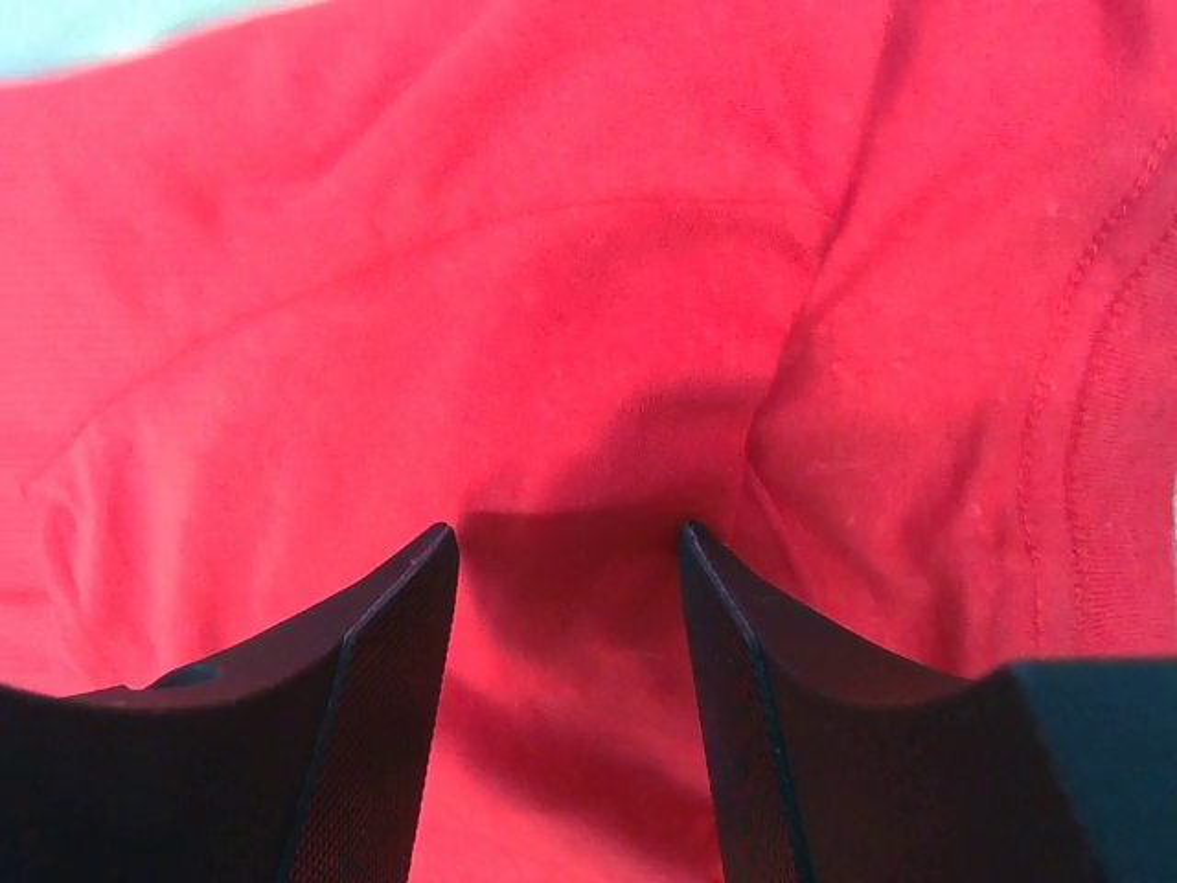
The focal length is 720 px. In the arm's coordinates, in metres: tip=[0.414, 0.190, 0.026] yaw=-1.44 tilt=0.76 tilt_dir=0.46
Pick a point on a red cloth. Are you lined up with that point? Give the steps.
Red cloth: pixel (571, 276)
Where the gripper would land if lowered vertically: (567, 538)
Offset right in the image ≈ 0.002 m
Offset up in the image ≈ 0.053 m
Image right, in the arm's axes = (cos(yaw), sin(yaw)) = (cos(-1.44), sin(-1.44)) = (0.130, -0.991)
Image up, in the arm's axes = (-sin(yaw), cos(yaw)) = (0.991, 0.130)
Move = offset right * image right + offset up * image up = 0.002 * (0.130, -0.991) + 0.053 * (0.991, 0.130) = (0.053, 0.005) m
Goal = tip + move = (0.414, 0.190) + (0.053, 0.005) = (0.467, 0.195) m
Length of the move = sqrt(0.053^2 + 0.005^2) = 0.053 m
Lined up (within 0.02 m)? 0.053 >= 0.02, so no
